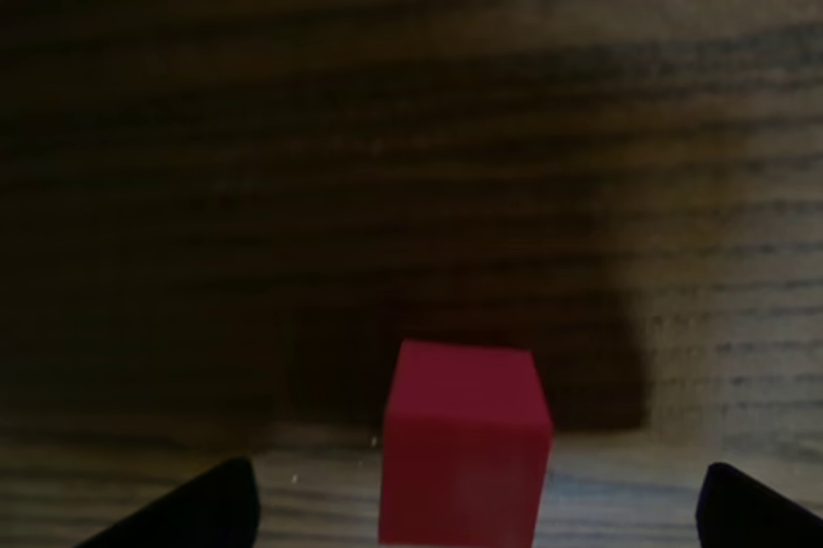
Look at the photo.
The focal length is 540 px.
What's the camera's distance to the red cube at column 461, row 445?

0.078 meters

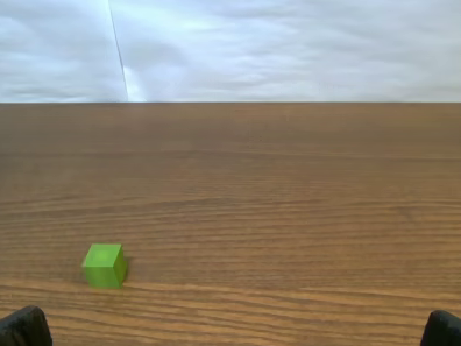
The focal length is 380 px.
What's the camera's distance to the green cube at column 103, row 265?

0.315 meters

